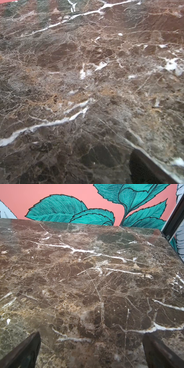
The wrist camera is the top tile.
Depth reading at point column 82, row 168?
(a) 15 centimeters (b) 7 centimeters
(a)
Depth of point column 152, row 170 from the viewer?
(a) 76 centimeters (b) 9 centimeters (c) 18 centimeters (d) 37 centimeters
(b)
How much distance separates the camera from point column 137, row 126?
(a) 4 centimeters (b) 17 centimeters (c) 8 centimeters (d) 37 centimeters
(b)
